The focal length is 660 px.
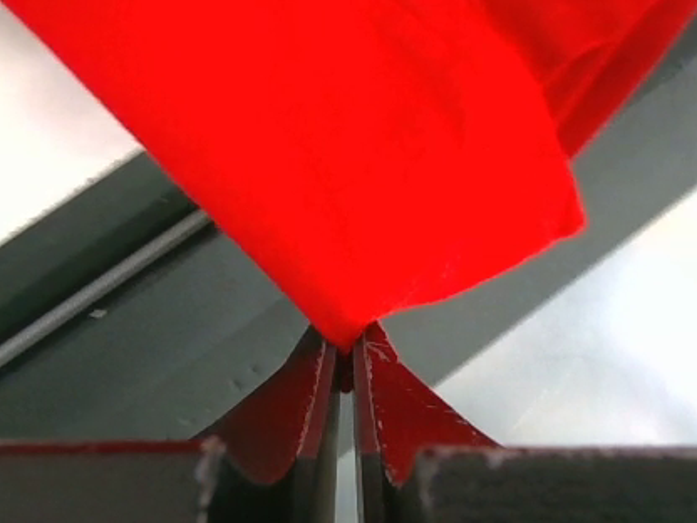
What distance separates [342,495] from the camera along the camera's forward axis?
0.091m

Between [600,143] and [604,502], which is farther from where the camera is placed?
[600,143]

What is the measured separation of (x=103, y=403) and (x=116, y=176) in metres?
0.084

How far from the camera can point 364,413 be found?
88 mm

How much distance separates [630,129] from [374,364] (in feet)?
0.760

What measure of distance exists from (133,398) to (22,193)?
0.276 ft

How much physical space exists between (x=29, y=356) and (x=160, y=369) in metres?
0.044

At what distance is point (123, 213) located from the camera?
0.707 feet

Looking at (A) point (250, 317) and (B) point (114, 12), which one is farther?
(A) point (250, 317)

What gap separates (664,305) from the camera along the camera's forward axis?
364mm

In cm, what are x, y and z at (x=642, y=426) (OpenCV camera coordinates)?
(18.3, 10.3, 41.0)

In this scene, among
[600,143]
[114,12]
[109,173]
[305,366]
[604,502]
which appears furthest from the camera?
[600,143]

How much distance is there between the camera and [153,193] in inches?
8.55

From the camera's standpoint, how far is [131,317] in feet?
0.745

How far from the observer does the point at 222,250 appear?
0.231 m

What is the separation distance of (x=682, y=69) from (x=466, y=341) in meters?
0.154

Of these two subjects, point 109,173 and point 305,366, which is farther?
point 109,173

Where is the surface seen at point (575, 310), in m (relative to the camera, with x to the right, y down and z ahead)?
(0.114, 0.025, 0.331)

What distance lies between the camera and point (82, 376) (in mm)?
229

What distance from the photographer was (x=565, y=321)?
331mm

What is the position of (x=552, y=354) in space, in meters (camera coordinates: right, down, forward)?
(0.104, 0.047, 0.337)

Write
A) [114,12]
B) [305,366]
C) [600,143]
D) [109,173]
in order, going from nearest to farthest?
[305,366]
[114,12]
[109,173]
[600,143]
